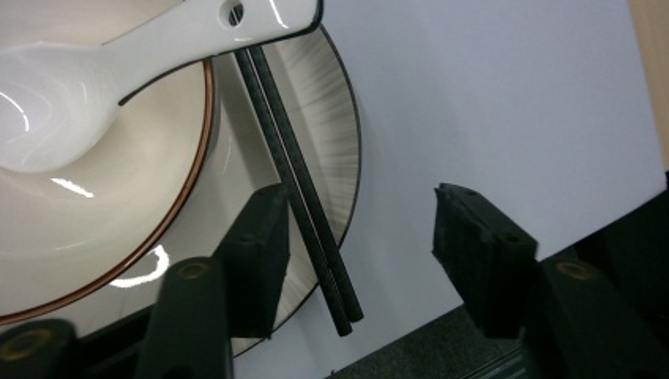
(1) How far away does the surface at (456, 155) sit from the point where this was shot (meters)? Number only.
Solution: 0.191
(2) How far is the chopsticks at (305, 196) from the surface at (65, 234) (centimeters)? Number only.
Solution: 9.5
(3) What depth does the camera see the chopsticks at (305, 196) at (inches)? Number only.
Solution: 4.9
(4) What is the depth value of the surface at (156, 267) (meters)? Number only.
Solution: 0.154
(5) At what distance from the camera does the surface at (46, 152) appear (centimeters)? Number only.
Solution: 12.2
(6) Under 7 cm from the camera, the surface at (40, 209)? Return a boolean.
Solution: false
